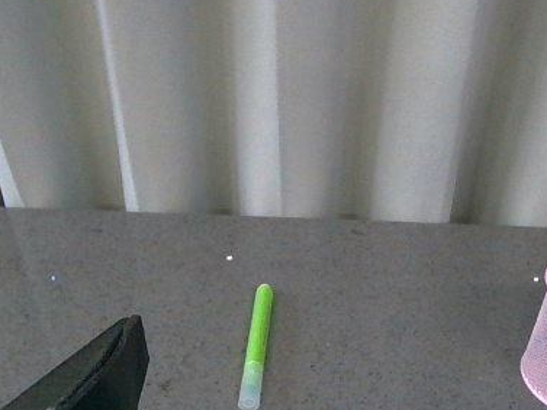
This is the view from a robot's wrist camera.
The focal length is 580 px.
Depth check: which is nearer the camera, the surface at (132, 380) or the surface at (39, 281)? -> surface at (132, 380)
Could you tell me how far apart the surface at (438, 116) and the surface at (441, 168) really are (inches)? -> 2.5
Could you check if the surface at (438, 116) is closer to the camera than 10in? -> No
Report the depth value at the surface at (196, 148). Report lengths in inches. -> 25.6
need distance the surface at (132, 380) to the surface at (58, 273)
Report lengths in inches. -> 20.1
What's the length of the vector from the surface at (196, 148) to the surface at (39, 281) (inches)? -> 8.3
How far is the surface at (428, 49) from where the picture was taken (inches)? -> 21.4
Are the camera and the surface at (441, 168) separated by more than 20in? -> Yes
